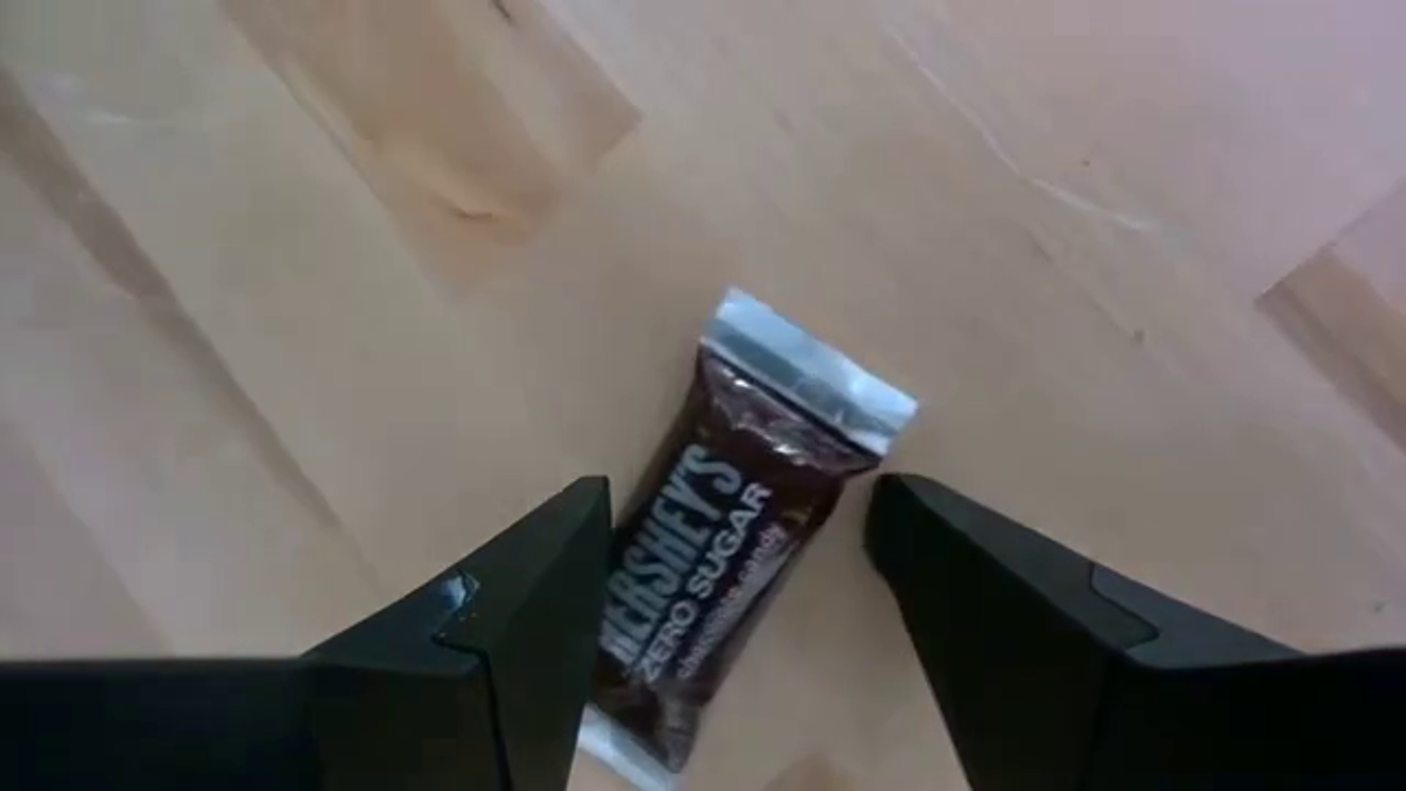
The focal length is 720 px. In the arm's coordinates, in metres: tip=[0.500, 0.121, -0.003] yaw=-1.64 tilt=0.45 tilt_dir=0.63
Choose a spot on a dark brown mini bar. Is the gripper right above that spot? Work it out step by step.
Dark brown mini bar: at (715, 556)
Spot straight below the gripper: (770, 515)
Error right in the image ≈ -0.006 m
Error up in the image ≈ -0.004 m
Image right, in the arm's axes = (cos(yaw), sin(yaw)) = (cos(-1.64), sin(-1.64)) = (-0.069, -0.998)
Image up, in the arm's axes = (-sin(yaw), cos(yaw)) = (0.998, -0.069)
Move = error right · image right + error up · image up = -0.006 · (-0.069, -0.998) + (-0.004) · (0.998, -0.069) = (-0.004, 0.006) m
Target = tip + move = (0.500, 0.121) + (-0.004, 0.006) = (0.496, 0.127) m
Distance to move = √((-0.004)² + 0.006²) = 0.007 m
Lined up (within 0.02 m)? 0.007 < 0.02, so yes
